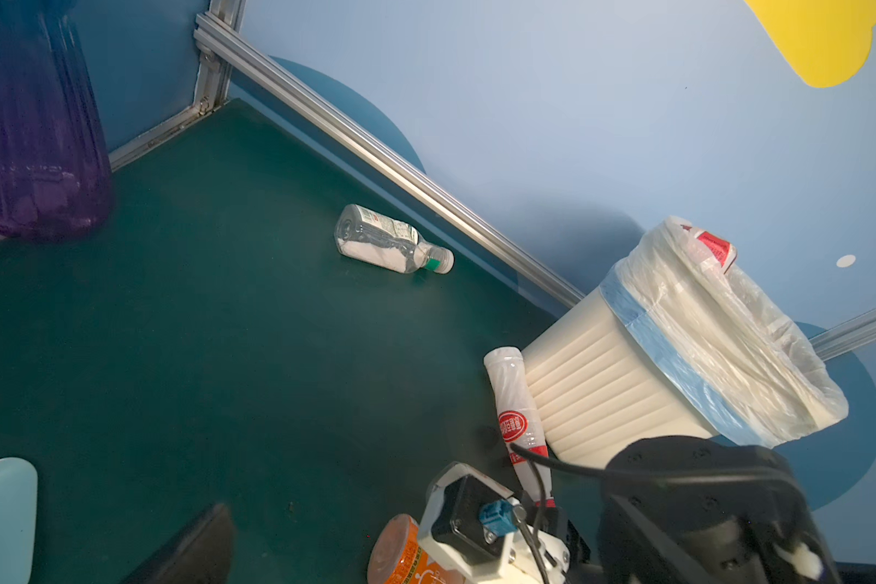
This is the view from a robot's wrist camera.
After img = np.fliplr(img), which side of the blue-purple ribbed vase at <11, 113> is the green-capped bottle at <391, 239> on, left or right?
left

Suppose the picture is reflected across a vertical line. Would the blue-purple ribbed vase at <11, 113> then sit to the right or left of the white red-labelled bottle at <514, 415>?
right

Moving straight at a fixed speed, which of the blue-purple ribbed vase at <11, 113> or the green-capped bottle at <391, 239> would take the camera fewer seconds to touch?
the blue-purple ribbed vase

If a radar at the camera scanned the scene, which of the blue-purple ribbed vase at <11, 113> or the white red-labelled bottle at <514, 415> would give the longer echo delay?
the white red-labelled bottle

